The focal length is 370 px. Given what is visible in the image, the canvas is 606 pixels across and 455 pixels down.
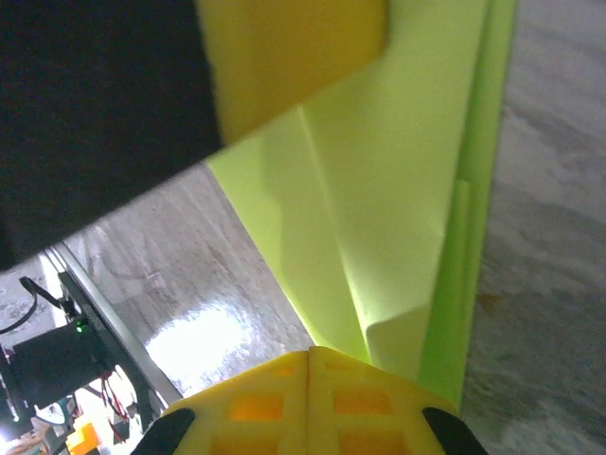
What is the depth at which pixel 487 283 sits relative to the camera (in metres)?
0.07

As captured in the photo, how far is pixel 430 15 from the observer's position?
0.06 meters

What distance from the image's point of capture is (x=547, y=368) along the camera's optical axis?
66 millimetres

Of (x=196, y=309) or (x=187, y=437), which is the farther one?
(x=196, y=309)

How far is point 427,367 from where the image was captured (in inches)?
3.38

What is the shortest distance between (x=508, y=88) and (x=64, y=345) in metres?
0.39

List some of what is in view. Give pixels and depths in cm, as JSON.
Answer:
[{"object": "folded layers", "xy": [388, 190], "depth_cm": 7.9}]

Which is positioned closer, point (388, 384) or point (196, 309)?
point (388, 384)

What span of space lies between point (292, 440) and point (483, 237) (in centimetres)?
4.7

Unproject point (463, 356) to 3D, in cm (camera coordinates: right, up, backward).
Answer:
(3.4, -2.7, -7.8)

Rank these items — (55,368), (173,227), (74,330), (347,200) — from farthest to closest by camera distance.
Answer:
(74,330), (55,368), (173,227), (347,200)

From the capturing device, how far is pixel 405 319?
3.36 inches

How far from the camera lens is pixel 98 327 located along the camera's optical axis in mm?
343

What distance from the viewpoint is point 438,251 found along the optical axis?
0.07m

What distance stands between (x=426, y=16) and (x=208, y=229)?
0.344ft

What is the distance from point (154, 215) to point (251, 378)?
12.4cm

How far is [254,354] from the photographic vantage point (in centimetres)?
14.6

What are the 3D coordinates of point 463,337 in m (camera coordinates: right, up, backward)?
(0.033, -0.023, -0.076)
